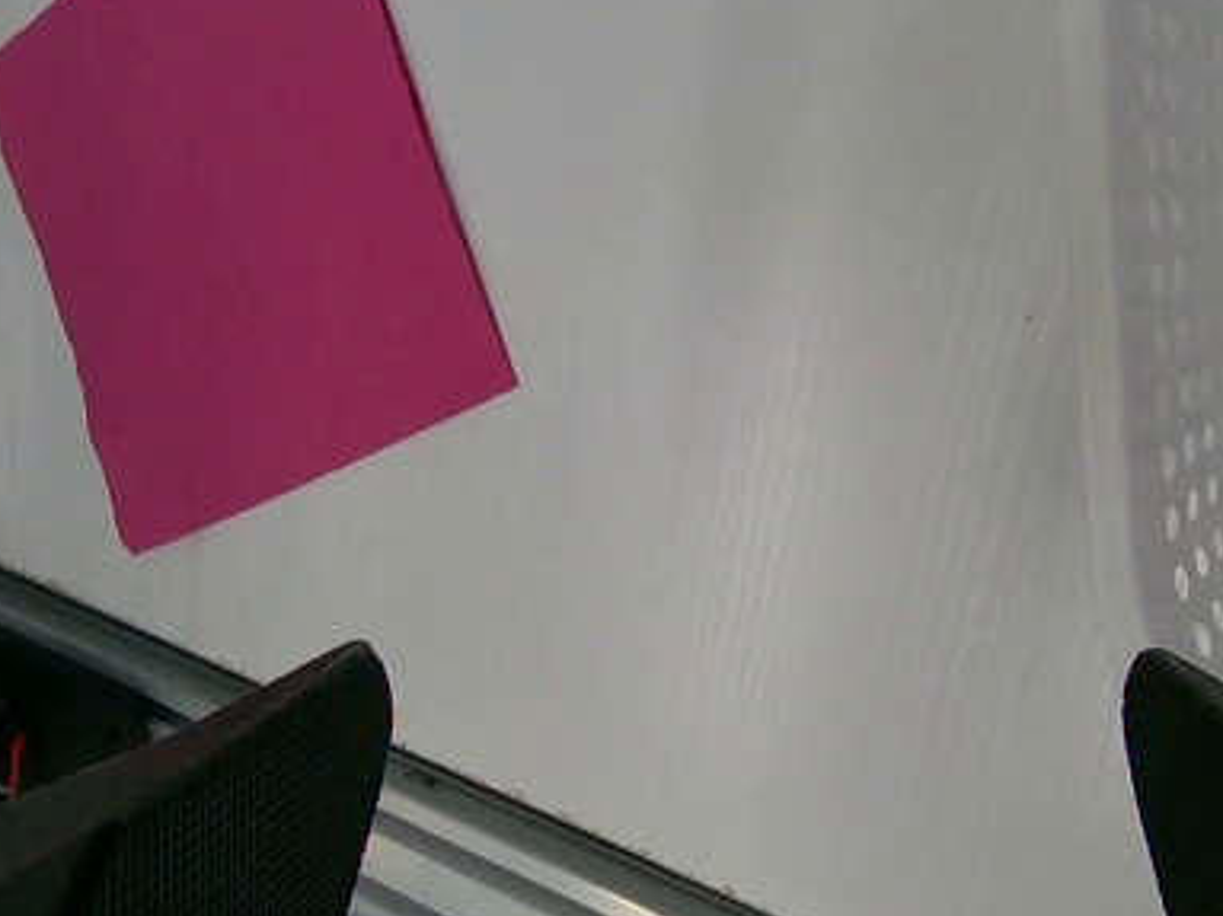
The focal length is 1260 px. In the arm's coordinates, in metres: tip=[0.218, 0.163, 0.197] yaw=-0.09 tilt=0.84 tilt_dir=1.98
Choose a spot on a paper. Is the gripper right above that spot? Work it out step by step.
Paper: at (209, 119)
Where the gripper would land: (1113, 490)
Gap right in the picture ≈ -0.313 m
Gap up in the picture ≈ 0.108 m
Picture right, in the arm's axes = (cos(yaw), sin(yaw)) = (cos(-0.09), sin(-0.09)) = (0.996, -0.090)
Picture up, in the arm's axes = (-sin(yaw), cos(yaw)) = (0.090, 0.996)
Move = gap right · picture right + gap up · picture up = -0.313 · (0.996, -0.090) + 0.108 · (0.090, 0.996) = (-0.302, 0.136) m
New position = tip + move = (0.218, 0.163) + (-0.302, 0.136) = (-0.084, 0.299) m
Distance to move = √((-0.302)² + 0.136²) = 0.331 m
Lined up (within 0.02 m)? 0.331 ≥ 0.02, so no
